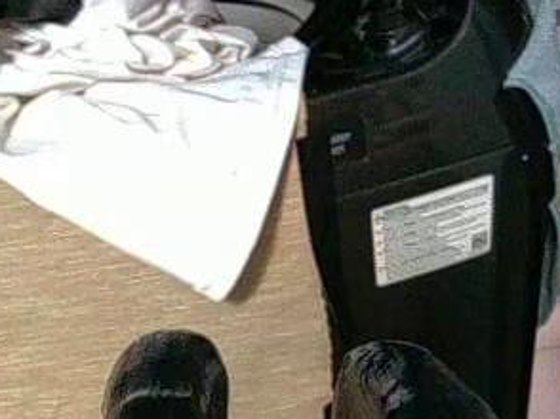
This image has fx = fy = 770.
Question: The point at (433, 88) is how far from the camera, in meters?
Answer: 0.387

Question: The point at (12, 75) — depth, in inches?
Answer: 15.7

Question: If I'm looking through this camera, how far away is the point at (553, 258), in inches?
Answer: 17.9

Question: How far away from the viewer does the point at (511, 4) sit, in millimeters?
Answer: 399

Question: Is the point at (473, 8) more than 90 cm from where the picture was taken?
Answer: Nope

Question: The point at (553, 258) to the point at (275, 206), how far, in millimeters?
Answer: 177

